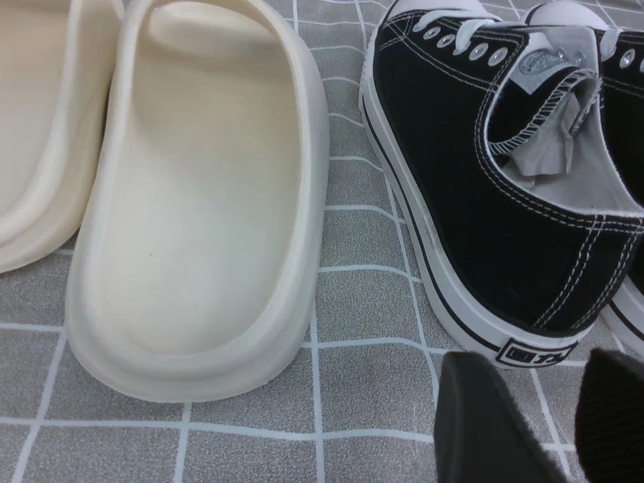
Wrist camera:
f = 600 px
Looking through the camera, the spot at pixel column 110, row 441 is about 20.0 centimetres away.
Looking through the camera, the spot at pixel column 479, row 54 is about 27.1 centimetres away.
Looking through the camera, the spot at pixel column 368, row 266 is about 27.4 centimetres away.
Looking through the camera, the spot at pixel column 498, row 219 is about 23.3 centimetres away.
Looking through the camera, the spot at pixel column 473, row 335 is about 24.8 centimetres away.
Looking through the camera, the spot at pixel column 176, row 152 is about 27.1 centimetres away.
